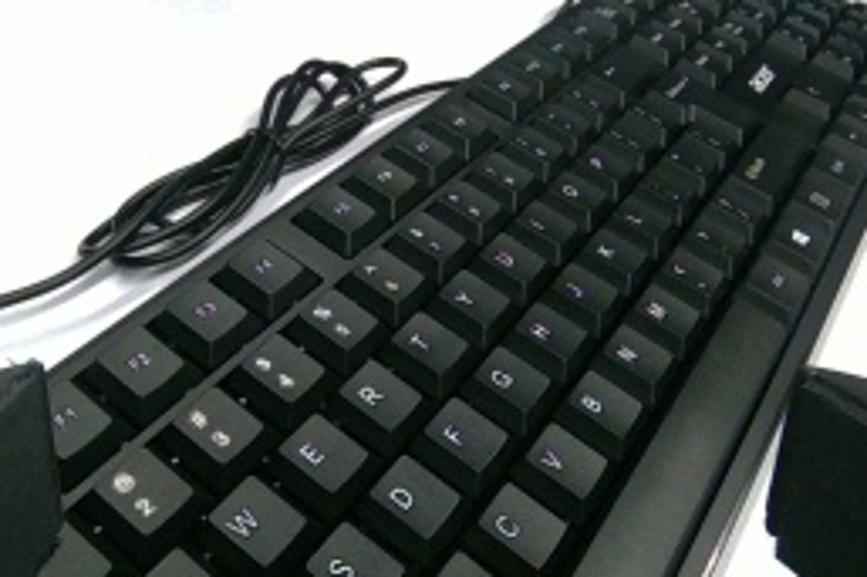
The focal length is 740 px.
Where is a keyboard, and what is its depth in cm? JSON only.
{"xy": [413, 433], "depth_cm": 15.5}
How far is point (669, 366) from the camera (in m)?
0.17
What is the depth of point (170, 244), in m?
0.20
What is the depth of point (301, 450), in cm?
14.4
